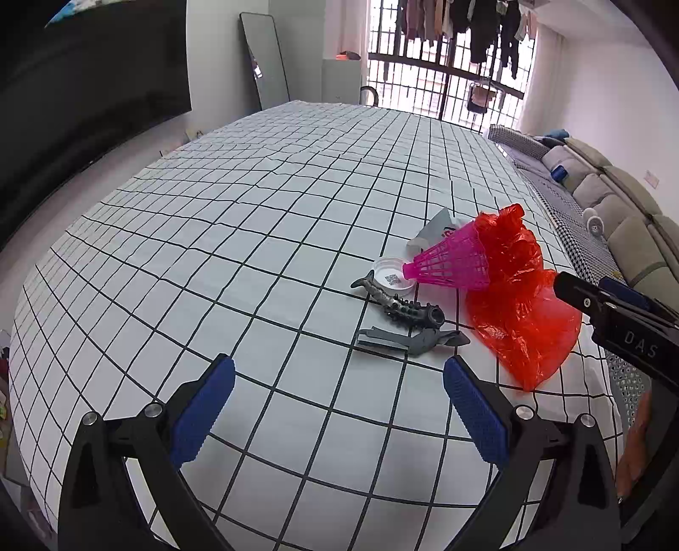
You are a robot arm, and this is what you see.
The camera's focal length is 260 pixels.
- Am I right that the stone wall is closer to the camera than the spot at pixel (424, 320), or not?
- I don't see a stone wall.
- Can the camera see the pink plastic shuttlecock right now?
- yes
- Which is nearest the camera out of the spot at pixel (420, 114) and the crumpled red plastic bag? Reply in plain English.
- the crumpled red plastic bag
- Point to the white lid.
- (393, 278)
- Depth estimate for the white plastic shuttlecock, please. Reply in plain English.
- This image doesn't seem to have a white plastic shuttlecock in it.
